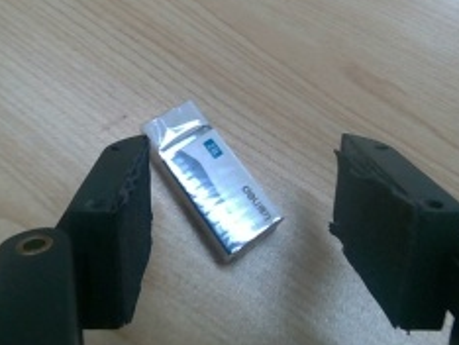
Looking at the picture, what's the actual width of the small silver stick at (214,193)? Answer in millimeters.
17 mm
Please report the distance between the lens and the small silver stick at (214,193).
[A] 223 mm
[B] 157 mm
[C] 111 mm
C
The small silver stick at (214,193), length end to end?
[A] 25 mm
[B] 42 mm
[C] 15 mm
B
